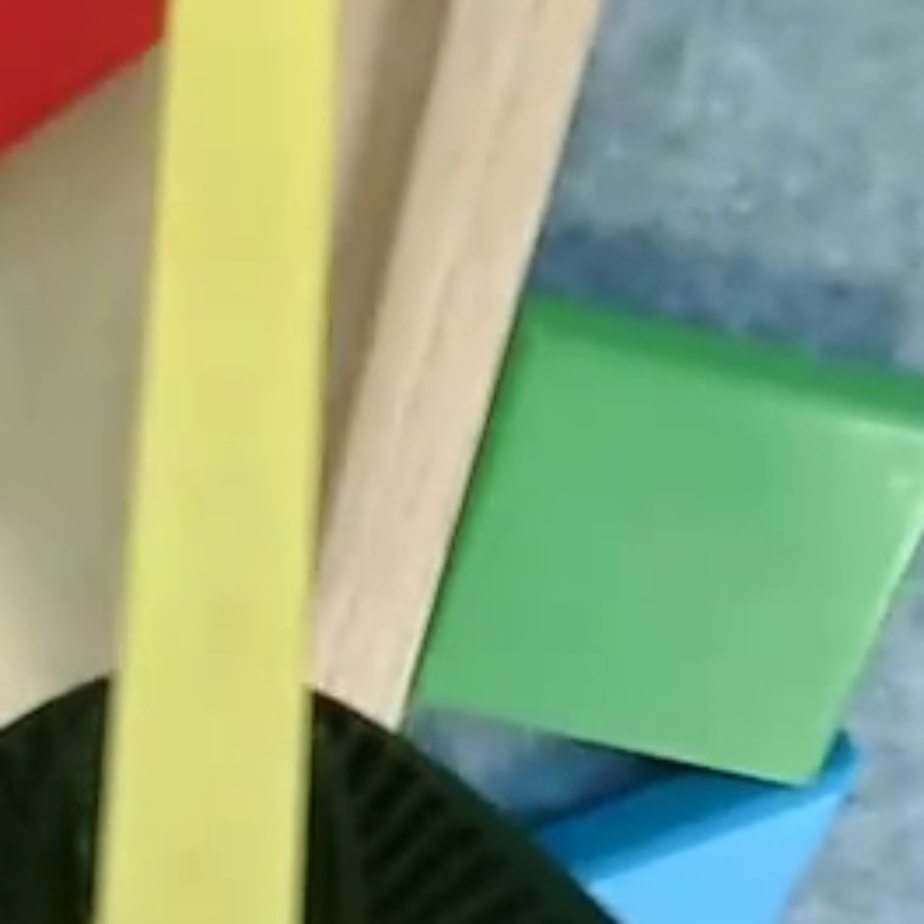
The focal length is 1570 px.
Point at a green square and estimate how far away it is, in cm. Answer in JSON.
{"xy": [694, 509], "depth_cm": 12.2}
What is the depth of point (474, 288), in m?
0.12
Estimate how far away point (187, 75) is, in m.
0.08
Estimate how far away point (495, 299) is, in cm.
11.6
